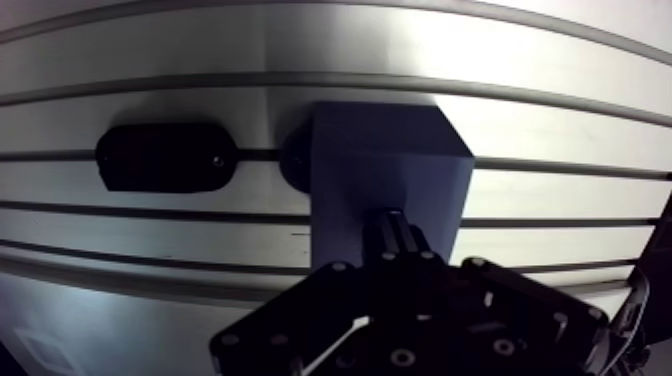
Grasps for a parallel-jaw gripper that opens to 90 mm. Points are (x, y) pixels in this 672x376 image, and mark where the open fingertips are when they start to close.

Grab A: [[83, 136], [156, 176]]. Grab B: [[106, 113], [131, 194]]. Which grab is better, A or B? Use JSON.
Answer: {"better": "B", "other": "finger_hits_object"}

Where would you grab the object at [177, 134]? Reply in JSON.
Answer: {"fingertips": [[179, 109], [193, 198]]}

